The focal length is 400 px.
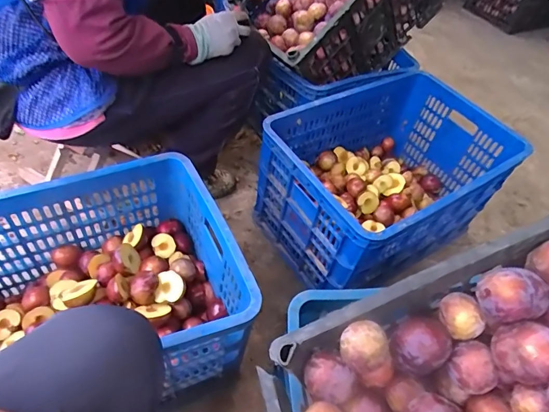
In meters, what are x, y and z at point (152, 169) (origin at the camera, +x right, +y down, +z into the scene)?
(-0.222, -0.068, 0.725)

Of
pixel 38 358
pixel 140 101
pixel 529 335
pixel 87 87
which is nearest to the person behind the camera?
pixel 38 358

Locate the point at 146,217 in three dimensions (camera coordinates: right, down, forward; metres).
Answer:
(-0.266, 0.025, 0.828)

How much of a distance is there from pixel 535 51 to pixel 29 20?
7.205ft

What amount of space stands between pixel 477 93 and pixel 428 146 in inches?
21.14

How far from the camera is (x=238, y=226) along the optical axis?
1.046 metres

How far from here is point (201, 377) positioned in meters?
0.686

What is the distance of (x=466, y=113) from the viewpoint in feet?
3.276

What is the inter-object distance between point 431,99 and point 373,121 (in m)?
0.174

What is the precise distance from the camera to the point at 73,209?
0.719m

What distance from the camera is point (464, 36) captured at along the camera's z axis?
2004mm

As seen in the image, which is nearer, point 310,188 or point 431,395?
point 431,395

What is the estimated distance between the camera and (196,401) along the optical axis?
723mm

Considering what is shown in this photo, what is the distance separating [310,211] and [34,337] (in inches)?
21.43

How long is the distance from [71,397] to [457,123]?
1.038 metres

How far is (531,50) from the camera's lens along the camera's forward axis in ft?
6.430

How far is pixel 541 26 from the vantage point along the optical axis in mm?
2090

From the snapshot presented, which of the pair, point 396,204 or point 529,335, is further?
point 396,204

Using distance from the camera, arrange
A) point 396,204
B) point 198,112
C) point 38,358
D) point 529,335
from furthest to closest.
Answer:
point 396,204, point 198,112, point 529,335, point 38,358

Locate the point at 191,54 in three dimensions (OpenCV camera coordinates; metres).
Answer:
(-0.151, -0.277, 0.727)

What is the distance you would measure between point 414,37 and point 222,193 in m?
1.308

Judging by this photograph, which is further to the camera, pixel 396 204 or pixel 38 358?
pixel 396 204

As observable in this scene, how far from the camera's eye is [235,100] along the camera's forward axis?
84.4 centimetres
